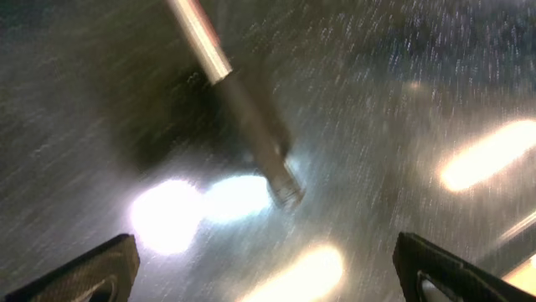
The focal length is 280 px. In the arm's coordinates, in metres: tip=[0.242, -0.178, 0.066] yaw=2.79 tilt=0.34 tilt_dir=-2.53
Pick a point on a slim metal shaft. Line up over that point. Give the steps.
Slim metal shaft: pixel (201, 38)
Spot straight below the gripper: (246, 181)
Offset right in the image ≈ -0.024 m
Offset up in the image ≈ 0.079 m
Image right, in the arm's axes = (cos(yaw), sin(yaw)) = (cos(2.79), sin(2.79)) = (-0.939, 0.344)
Image up, in the arm's axes = (-sin(yaw), cos(yaw)) = (-0.344, -0.939)
Move = offset right × image right + offset up × image up = -0.024 × (-0.939, 0.344) + 0.079 × (-0.344, -0.939) = (-0.005, -0.082) m
Goal = tip + move = (0.242, -0.178) + (-0.005, -0.082) = (0.237, -0.260) m
Distance to move = √((-0.005)² + (-0.082)²) = 0.082 m
Already lined up (within 0.02 m)? 0.082 ≥ 0.02, so no
